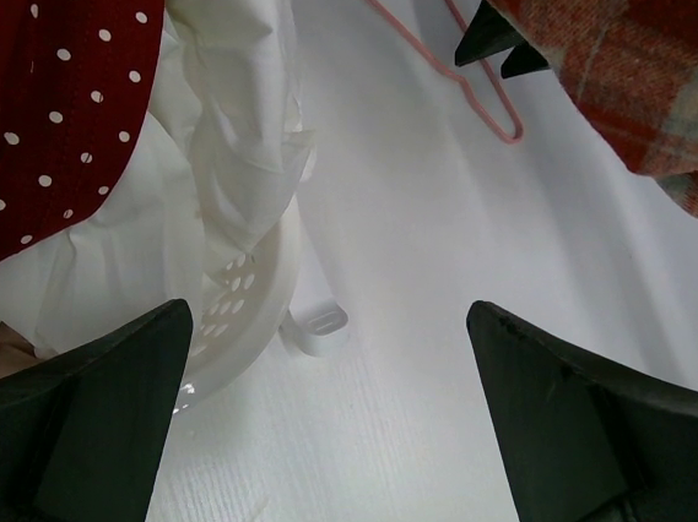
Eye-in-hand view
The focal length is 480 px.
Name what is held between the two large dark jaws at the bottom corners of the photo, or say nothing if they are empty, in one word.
nothing
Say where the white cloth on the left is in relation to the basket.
in the basket
Say which is nearer to the lens: the white basket at (232, 306) or the spot at (252, 66).
the spot at (252, 66)
Let me check the distance from the spot at (203, 407) to the white basket at (232, 306). A rough figure will do.
88 millimetres
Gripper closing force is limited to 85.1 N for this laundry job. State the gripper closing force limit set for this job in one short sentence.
The gripper closing force limit is 85.1 N.
Guess how far the spot at (600, 336) is from the lens. A rough figure will do.
411 millimetres
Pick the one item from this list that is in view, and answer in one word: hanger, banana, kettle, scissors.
hanger
